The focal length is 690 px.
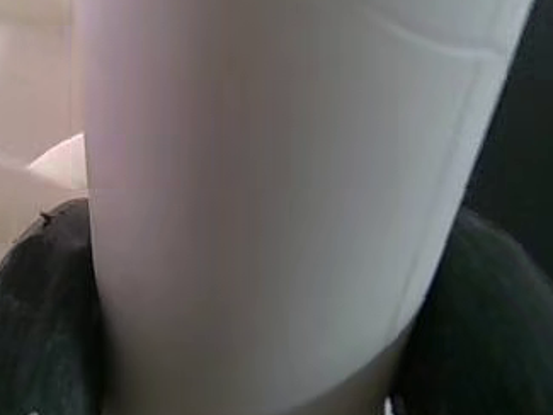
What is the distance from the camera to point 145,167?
58mm

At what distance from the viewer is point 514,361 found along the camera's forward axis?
63 millimetres

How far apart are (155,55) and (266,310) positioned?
0.024 meters

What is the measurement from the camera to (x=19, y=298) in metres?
0.063

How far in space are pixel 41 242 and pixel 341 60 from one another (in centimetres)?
3.7

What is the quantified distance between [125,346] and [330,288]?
0.023 meters

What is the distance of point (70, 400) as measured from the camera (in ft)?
0.207

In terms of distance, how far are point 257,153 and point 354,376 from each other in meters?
0.027

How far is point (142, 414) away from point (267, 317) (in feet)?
0.070

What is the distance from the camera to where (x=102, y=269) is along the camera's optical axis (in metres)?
0.067

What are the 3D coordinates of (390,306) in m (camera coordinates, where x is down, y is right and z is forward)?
(0.009, 0.010, 0.066)

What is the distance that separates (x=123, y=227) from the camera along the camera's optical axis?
63mm

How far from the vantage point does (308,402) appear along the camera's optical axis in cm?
6.9

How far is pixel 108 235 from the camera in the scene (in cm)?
6.5

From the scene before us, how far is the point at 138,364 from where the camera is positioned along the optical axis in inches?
2.74

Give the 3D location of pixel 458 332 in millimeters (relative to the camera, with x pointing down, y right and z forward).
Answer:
(11, 16, 67)

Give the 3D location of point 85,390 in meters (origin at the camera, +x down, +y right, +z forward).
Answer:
(0.018, -0.019, 0.067)

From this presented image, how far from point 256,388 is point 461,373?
0.061 feet
